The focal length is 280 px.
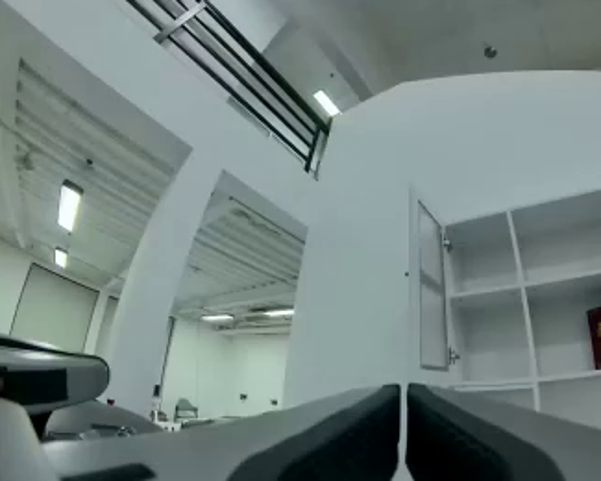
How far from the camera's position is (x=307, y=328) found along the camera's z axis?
1758mm

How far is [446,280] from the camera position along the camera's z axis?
0.944 meters

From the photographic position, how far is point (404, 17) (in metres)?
3.420

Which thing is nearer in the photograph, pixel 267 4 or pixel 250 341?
pixel 267 4

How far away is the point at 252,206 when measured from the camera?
2.124 m

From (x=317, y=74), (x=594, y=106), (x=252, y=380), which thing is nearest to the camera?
(x=594, y=106)

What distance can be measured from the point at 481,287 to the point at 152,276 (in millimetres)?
1550

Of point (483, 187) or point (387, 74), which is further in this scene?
point (387, 74)

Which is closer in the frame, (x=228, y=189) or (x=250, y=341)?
(x=228, y=189)

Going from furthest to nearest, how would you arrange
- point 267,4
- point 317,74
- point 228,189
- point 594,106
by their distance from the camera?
point 317,74
point 267,4
point 228,189
point 594,106

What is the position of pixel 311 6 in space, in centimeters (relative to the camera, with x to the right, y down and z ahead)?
(-7.6, -305.0, 316.0)

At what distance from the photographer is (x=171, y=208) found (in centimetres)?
153.3

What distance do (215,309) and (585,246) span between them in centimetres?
612.5

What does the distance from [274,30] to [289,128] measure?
1.655 metres

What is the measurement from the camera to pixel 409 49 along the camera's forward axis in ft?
12.488

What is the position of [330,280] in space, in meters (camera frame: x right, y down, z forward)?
(0.183, 0.255, 1.798)

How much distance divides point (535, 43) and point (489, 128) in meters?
3.672

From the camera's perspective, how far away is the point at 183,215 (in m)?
1.573

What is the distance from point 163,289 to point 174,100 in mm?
1080

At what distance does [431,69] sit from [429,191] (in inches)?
150.97

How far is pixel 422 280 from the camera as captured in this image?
794 mm

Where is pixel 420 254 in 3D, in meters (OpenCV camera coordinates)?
(0.373, 0.044, 0.822)

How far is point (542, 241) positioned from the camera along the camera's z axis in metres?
0.900
